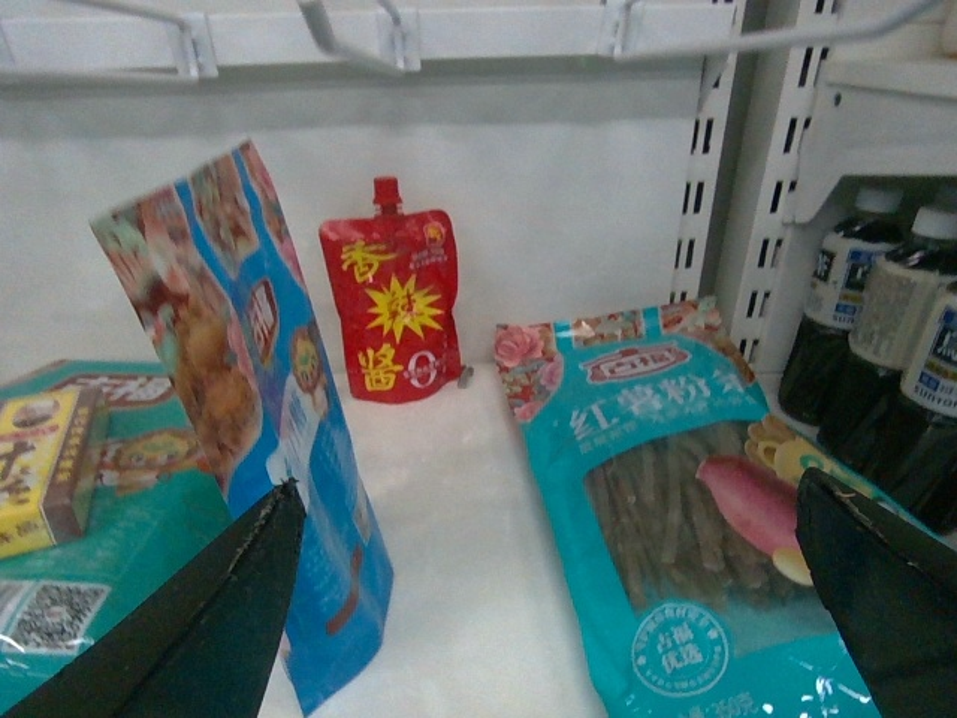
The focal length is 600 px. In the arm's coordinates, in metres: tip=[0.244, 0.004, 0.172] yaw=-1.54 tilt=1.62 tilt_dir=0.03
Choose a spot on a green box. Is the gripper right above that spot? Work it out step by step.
Green box: at (75, 495)
Spot straight below the gripper: below the image
Offset right in the image ~ -0.220 m
Offset up in the image ~ 0.161 m
Image right, in the arm's axes = (cos(yaw), sin(yaw)) = (cos(-1.54), sin(-1.54)) = (0.031, -1.000)
Image up, in the arm's axes = (-sin(yaw), cos(yaw)) = (1.000, 0.031)
Move = offset right * image right + offset up * image up = -0.220 * (0.031, -1.000) + 0.161 * (1.000, 0.031) = (0.154, 0.225) m
Goal = tip + move = (0.244, 0.004) + (0.154, 0.225) = (0.398, 0.229) m
Distance to move = sqrt(0.154**2 + 0.225**2) = 0.273 m
Lined up (within 0.02 m)? 0.273 >= 0.02, so no
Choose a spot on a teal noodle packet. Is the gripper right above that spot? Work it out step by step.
Teal noodle packet: at (673, 524)
Spot straight below the gripper: below the image
Offset right in the image ~ 0.086 m
Offset up in the image ~ 0.167 m
Image right, in the arm's axes = (cos(yaw), sin(yaw)) = (cos(-1.54), sin(-1.54)) = (0.031, -1.000)
Image up, in the arm's axes = (-sin(yaw), cos(yaw)) = (1.000, 0.031)
Move = offset right * image right + offset up * image up = 0.086 * (0.031, -1.000) + 0.167 * (1.000, 0.031) = (0.170, -0.081) m
Goal = tip + move = (0.244, 0.004) + (0.170, -0.081) = (0.414, -0.077) m
Distance to move = sqrt(0.170**2 + (-0.081)**2) = 0.188 m
Lined up (within 0.02 m)? 0.188 >= 0.02, so no
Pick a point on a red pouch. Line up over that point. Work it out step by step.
Red pouch: at (392, 307)
Spot straight below the gripper: below the image
Offset right in the image ~ -0.086 m
Offset up in the image ~ 0.358 m
Image right, in the arm's axes = (cos(yaw), sin(yaw)) = (cos(-1.54), sin(-1.54)) = (0.031, -1.000)
Image up, in the arm's axes = (-sin(yaw), cos(yaw)) = (1.000, 0.031)
Move = offset right * image right + offset up * image up = -0.086 * (0.031, -1.000) + 0.358 * (1.000, 0.031) = (0.355, 0.097) m
Goal = tip + move = (0.244, 0.004) + (0.355, 0.097) = (0.599, 0.101) m
Distance to move = sqrt(0.355**2 + 0.097**2) = 0.368 m
Lined up before the move (within 0.02 m)? 0.368 >= 0.02, so no
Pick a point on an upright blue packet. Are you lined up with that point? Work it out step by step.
Upright blue packet: at (256, 389)
Spot straight below the gripper: below the image
Offset right in the image ~ -0.089 m
Offset up in the image ~ 0.101 m
Image right, in the arm's axes = (cos(yaw), sin(yaw)) = (cos(-1.54), sin(-1.54)) = (0.031, -1.000)
Image up, in the arm's axes = (-sin(yaw), cos(yaw)) = (1.000, 0.031)
Move = offset right * image right + offset up * image up = -0.089 * (0.031, -1.000) + 0.101 * (1.000, 0.031) = (0.098, 0.092) m
Goal = tip + move = (0.244, 0.004) + (0.098, 0.092) = (0.342, 0.096) m
Distance to move = sqrt(0.098**2 + 0.092**2) = 0.134 m
Lined up (within 0.02 m)? 0.134 >= 0.02, so no
